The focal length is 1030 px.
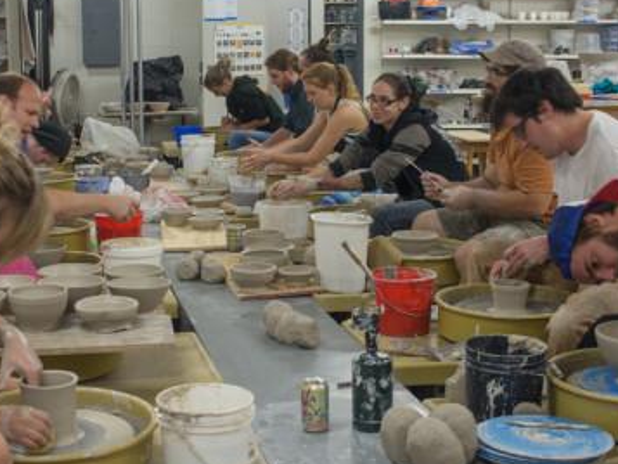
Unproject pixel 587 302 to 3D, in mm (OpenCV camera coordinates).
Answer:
(704, 178, 2637)

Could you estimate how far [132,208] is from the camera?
11.5ft

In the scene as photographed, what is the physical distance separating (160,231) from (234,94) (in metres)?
3.65

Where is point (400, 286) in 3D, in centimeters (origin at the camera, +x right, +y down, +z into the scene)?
(25, 15, 285)

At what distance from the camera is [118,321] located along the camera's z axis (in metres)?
2.44

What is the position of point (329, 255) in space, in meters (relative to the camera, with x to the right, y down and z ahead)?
(0.07, 0.07, 3.29)

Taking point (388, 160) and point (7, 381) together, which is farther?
point (388, 160)

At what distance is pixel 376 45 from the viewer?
10984 mm

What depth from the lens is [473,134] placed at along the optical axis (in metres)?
8.65

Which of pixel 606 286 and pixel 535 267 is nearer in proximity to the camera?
pixel 606 286

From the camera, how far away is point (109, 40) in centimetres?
1035

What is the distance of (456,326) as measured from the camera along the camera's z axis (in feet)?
9.17

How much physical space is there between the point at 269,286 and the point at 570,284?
36.8 inches

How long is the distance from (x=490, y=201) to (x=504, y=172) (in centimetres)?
15

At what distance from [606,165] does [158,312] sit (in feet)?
4.80

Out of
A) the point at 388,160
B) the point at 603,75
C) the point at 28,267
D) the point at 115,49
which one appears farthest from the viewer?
the point at 115,49

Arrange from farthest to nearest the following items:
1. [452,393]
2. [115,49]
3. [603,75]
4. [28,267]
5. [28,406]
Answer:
[115,49], [603,75], [28,267], [452,393], [28,406]

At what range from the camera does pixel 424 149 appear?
4645mm

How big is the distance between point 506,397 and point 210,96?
7.92 m

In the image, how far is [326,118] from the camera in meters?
5.91

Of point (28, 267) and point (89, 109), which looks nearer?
point (28, 267)

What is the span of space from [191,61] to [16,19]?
2292mm

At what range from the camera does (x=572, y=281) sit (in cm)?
305
